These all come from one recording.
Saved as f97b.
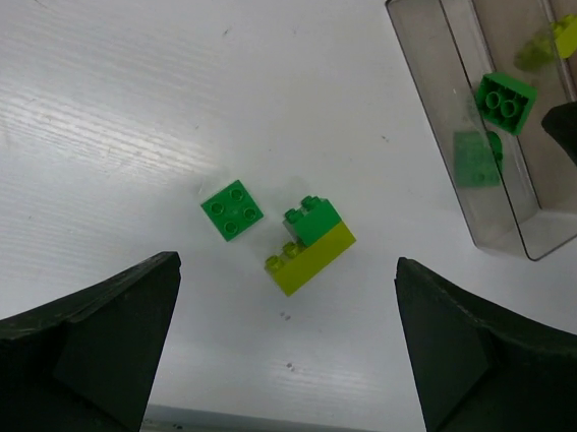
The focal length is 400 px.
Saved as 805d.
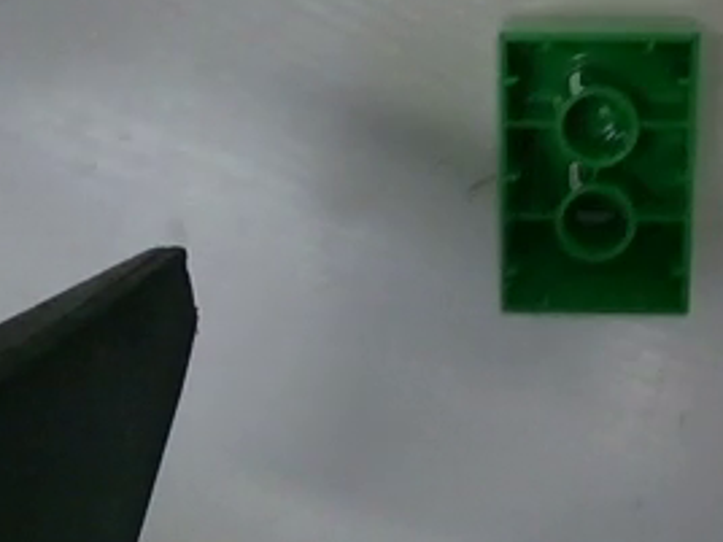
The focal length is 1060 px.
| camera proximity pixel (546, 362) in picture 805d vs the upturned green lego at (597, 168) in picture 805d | the upturned green lego at (597, 168) in picture 805d |
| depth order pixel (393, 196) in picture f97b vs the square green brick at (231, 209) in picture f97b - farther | pixel (393, 196) in picture f97b |
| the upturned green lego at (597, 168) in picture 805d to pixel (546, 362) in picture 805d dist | 5.0 centimetres |
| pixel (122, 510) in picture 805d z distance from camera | 13.6 centimetres |
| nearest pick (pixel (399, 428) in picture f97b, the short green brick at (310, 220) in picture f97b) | the short green brick at (310, 220) in picture f97b |
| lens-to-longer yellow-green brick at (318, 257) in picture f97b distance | 27.7 centimetres |
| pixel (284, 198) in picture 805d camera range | 20.1 centimetres |
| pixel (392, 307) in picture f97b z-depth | 32.9 centimetres |
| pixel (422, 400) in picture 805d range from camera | 21.1 centimetres |
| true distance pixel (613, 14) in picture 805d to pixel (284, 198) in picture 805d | 6.9 centimetres |
